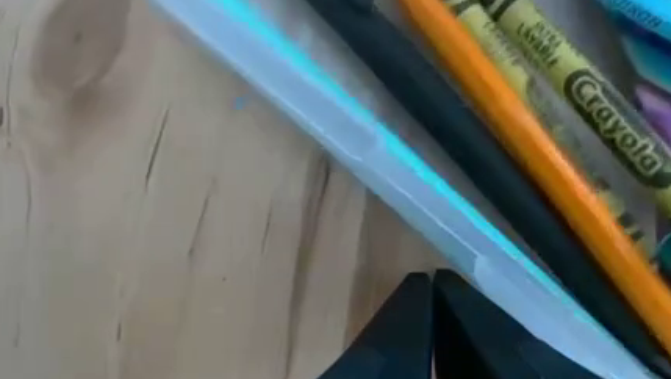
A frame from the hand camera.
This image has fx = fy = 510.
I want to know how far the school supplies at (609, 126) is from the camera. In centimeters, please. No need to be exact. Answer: 10 cm
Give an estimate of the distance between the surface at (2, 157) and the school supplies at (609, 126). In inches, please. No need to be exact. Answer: 5 in
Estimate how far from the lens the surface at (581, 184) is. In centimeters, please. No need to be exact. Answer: 10 cm
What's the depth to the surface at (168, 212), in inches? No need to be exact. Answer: 4 in
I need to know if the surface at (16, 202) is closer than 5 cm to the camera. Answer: nope
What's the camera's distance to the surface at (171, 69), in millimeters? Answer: 113 mm
